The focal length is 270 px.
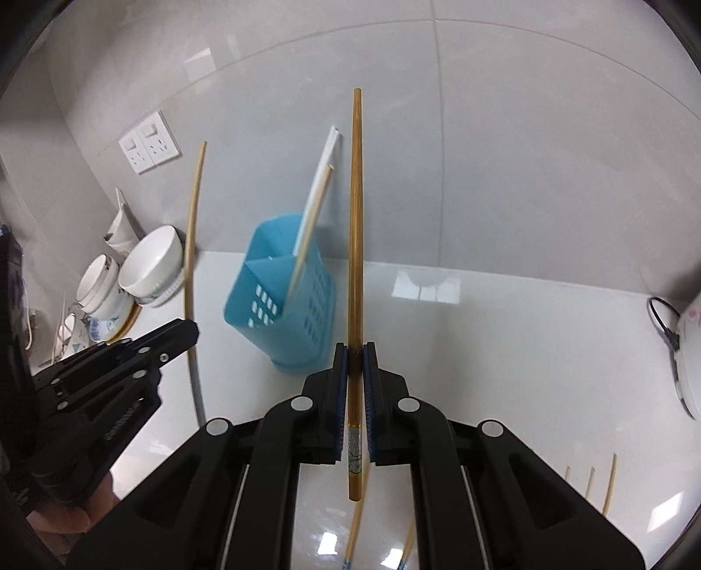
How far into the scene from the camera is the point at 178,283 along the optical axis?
46.8 cm

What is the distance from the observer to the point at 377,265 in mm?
422

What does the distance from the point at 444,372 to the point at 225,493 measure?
296mm

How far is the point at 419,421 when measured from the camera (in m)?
0.071

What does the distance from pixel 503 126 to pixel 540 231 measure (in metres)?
0.148

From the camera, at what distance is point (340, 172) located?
0.305 meters

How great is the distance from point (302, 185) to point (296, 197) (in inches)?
0.93

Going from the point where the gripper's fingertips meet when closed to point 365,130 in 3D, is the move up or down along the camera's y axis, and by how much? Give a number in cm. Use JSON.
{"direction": "up", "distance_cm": 20.0}

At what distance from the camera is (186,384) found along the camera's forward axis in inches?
13.82

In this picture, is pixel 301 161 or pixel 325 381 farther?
pixel 301 161

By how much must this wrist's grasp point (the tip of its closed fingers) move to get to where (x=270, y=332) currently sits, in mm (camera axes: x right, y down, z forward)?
(-81, 6, 110)

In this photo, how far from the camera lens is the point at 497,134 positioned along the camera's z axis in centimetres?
21.1

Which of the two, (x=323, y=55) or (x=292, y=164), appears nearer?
(x=323, y=55)

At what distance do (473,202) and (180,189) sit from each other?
47.3 cm

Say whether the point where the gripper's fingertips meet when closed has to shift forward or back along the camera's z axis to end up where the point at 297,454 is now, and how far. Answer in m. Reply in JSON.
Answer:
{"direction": "back", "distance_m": 0.065}

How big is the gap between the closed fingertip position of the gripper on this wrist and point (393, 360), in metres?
0.211

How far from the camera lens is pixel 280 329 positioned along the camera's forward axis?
0.242m

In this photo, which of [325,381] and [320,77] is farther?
[320,77]

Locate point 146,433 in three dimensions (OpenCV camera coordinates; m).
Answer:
(-0.357, 0.250, 0.300)

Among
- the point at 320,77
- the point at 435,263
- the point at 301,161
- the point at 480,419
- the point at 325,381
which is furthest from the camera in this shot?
the point at 435,263

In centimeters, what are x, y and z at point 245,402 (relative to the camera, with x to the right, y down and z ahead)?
(-15.2, 15.9, 32.2)

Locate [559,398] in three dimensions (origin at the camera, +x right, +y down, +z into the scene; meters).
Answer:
(0.251, 0.140, 0.244)

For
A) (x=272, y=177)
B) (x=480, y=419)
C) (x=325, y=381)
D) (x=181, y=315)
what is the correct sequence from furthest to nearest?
(x=181, y=315) → (x=272, y=177) → (x=480, y=419) → (x=325, y=381)

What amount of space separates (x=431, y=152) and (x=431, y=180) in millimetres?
36

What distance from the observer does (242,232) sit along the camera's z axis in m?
0.446

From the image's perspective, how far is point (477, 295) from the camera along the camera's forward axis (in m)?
0.358

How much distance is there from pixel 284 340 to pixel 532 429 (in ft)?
0.984
